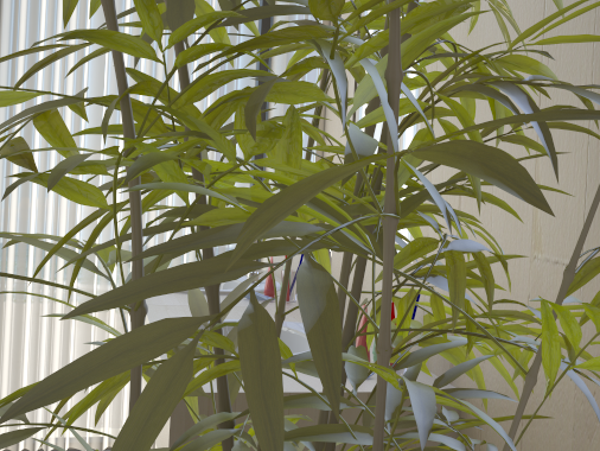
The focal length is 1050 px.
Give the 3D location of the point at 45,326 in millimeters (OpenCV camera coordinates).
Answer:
(-996, 398, 4278)

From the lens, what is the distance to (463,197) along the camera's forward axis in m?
1.99

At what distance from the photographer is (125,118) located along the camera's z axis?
0.64 meters

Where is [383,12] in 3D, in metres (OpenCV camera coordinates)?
(0.04, -0.11, 0.55)

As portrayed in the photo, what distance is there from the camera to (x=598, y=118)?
1.37 feet

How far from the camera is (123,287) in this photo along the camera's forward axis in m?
0.49

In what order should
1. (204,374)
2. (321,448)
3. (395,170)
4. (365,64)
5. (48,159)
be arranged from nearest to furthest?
(395,170)
(365,64)
(204,374)
(321,448)
(48,159)

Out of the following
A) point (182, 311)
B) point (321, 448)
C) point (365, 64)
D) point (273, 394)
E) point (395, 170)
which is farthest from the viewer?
point (182, 311)

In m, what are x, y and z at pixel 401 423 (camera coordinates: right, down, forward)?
(0.08, 0.16, 0.83)

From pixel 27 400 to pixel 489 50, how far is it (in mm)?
1546

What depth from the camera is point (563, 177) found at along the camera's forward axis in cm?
154

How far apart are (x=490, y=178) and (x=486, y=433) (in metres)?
1.52

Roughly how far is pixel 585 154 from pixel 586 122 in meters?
0.05

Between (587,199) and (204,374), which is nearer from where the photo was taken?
(204,374)

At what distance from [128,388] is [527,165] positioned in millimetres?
2984

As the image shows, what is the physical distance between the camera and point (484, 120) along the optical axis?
6.20 feet

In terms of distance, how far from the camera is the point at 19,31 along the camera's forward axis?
13.6 ft

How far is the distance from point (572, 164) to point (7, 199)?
3.08m

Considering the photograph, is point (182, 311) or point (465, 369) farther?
point (182, 311)

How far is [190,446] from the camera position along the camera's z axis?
2.31ft

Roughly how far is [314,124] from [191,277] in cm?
49

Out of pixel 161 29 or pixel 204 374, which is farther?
pixel 204 374

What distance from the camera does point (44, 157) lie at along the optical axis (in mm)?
4220
